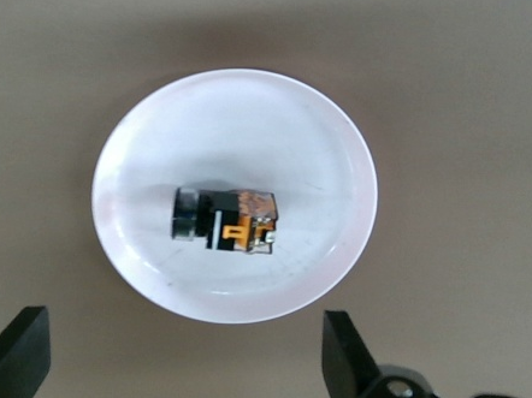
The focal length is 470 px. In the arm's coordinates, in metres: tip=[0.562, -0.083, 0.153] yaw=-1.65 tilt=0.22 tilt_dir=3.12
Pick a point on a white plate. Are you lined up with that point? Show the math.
White plate: pixel (222, 129)
Spot straight below the gripper: (198, 165)
Offset right in the image ≈ 0.016 m
Offset up in the image ≈ 0.025 m
Image right, in the arm's axes = (cos(yaw), sin(yaw)) = (cos(-1.65), sin(-1.65)) = (-0.079, -0.997)
Image up, in the arm's axes = (-sin(yaw), cos(yaw)) = (0.997, -0.079)
Move = offset right · image right + offset up · image up = 0.016 · (-0.079, -0.997) + 0.025 · (0.997, -0.079) = (0.024, -0.018) m
Goal = tip + move = (0.562, -0.083) + (0.024, -0.018) = (0.586, -0.101) m
Length of the move = √(0.024² + (-0.018)²) = 0.030 m
Lined up (within 0.02 m)? 0.030 ≥ 0.02, so no
